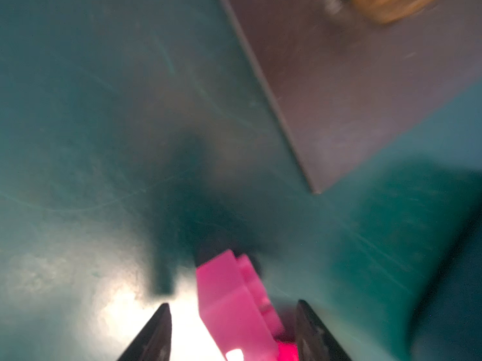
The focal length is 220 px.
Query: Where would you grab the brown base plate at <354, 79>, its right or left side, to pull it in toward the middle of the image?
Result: left
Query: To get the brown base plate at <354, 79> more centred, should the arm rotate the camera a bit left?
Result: no
